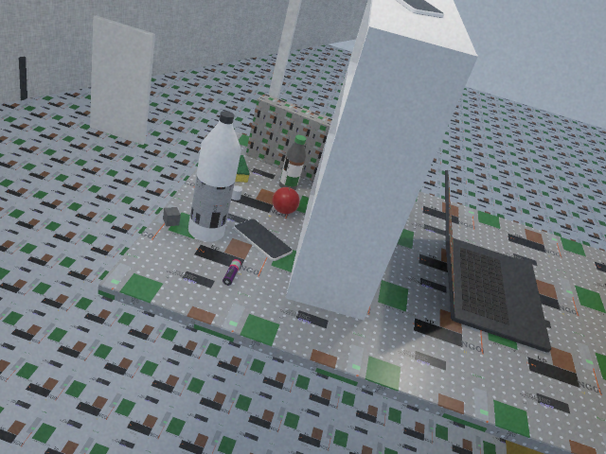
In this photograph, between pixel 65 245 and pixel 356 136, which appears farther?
pixel 65 245

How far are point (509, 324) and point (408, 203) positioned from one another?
475 mm

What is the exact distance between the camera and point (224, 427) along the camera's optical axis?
6.181 ft

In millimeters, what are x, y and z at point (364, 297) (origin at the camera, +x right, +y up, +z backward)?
(129, -150, -1199)

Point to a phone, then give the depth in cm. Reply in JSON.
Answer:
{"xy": [263, 239], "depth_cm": 136.6}

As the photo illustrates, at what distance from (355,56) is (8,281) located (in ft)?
5.37

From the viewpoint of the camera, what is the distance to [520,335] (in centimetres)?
130.7

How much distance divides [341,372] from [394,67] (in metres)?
0.58

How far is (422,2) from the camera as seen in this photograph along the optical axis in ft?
3.63

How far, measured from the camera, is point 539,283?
152.3cm

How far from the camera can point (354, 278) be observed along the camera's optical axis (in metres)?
1.17

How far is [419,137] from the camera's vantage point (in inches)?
38.82

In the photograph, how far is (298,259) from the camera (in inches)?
45.90

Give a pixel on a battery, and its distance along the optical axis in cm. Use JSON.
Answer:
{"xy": [231, 272], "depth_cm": 122.0}

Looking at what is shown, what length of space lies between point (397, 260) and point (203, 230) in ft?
1.65

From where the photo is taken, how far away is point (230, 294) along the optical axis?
1.20m

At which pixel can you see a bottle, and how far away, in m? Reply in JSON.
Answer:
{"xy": [215, 181], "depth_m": 1.224}

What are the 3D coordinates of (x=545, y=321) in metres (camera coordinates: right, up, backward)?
(0.591, -0.229, -1.395)

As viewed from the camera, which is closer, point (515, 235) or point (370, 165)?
point (370, 165)

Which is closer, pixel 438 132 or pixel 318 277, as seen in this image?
pixel 438 132
